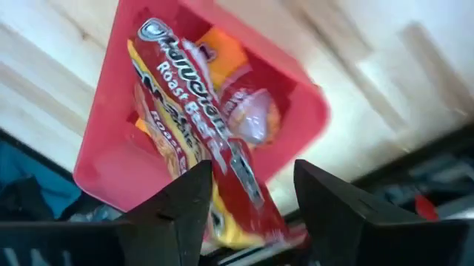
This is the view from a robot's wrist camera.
### Determine if the end effector, advanced 2 inches along its pointing direction, would still be short of the packet at (181, 117).
No

### Determine if the packet at (181, 117) is positioned left of the end effector.
Yes

